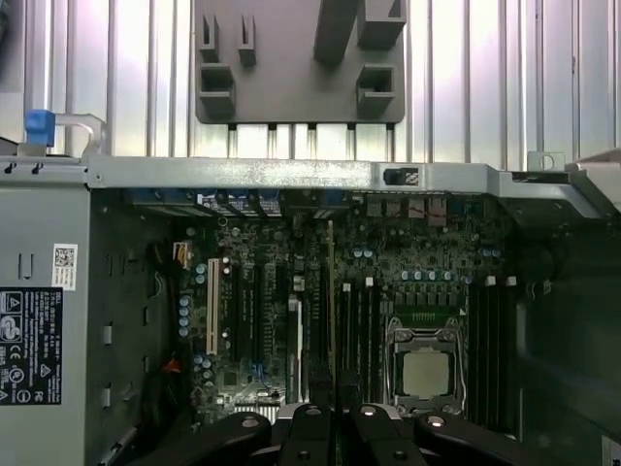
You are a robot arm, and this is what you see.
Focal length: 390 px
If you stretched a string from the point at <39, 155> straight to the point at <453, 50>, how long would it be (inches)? approx. 15.0 inches
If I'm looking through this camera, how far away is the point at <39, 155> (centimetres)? approx. 21.0 centimetres
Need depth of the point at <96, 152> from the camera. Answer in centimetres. approx. 23.6 centimetres
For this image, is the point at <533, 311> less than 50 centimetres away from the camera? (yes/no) yes
